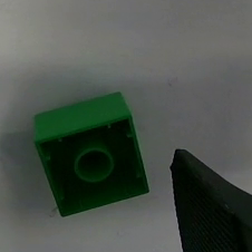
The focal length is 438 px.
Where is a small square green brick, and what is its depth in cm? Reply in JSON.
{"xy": [89, 154], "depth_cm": 14.3}
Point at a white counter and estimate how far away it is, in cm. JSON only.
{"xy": [243, 1], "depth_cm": 14.8}
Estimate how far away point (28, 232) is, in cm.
17.6
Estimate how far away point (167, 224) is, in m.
0.184
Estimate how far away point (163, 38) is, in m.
0.150
